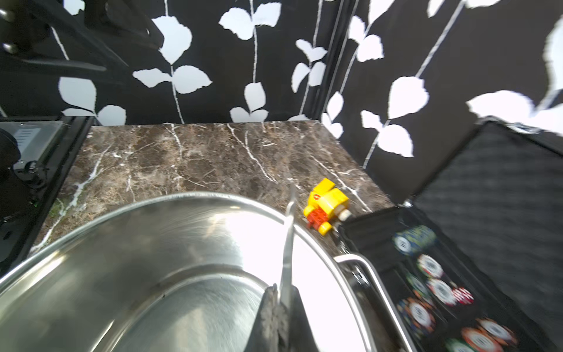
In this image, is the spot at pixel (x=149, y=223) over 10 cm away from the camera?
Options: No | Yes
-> Yes
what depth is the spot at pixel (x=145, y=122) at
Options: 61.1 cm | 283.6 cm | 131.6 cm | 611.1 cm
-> 61.1 cm
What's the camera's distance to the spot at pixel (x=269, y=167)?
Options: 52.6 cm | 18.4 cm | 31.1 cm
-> 52.6 cm
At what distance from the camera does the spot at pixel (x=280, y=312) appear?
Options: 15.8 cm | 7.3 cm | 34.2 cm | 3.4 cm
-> 7.3 cm
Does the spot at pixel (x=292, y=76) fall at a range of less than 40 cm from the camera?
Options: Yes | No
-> No
